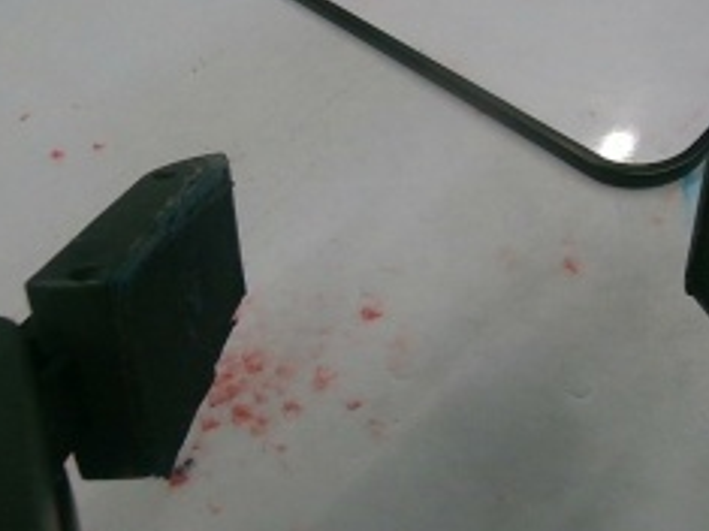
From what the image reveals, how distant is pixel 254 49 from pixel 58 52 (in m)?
0.070

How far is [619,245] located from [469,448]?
5.7 centimetres

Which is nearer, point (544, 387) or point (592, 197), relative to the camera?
point (544, 387)

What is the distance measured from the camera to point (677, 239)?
0.140 metres

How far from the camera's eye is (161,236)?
0.085 metres

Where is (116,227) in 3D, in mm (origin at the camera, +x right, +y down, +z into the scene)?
(-30, -5, 87)

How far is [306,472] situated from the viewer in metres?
0.133

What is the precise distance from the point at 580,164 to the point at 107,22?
0.169m

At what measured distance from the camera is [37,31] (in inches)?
9.31

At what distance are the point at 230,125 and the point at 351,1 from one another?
5.7 centimetres

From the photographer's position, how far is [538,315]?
13.8 cm

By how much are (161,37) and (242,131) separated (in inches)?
2.30

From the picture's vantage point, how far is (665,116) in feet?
0.508

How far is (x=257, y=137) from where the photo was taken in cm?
18.5

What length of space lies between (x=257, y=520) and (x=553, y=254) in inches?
3.26

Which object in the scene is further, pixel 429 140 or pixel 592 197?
pixel 429 140

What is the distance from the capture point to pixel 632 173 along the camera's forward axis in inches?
5.82

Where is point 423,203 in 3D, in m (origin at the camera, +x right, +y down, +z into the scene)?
(0.017, -0.015, 0.161)

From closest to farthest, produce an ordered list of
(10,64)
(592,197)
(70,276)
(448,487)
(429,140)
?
1. (70,276)
2. (448,487)
3. (592,197)
4. (429,140)
5. (10,64)

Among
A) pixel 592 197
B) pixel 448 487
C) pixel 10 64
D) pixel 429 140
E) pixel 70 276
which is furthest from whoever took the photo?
pixel 10 64

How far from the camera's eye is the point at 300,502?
0.425 feet

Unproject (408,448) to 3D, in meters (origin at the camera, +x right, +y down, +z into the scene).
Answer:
(0.011, 0.036, 0.130)
